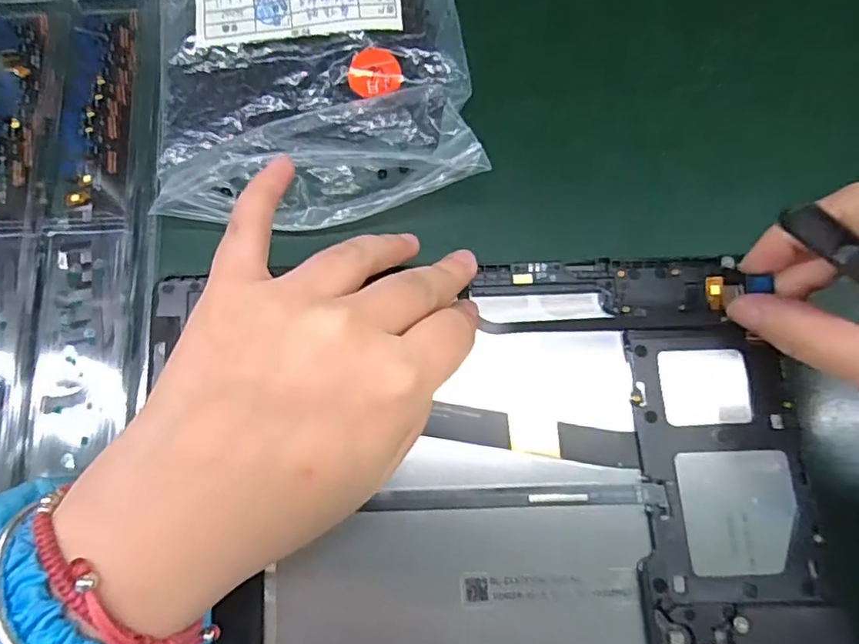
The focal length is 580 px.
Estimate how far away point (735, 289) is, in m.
0.210
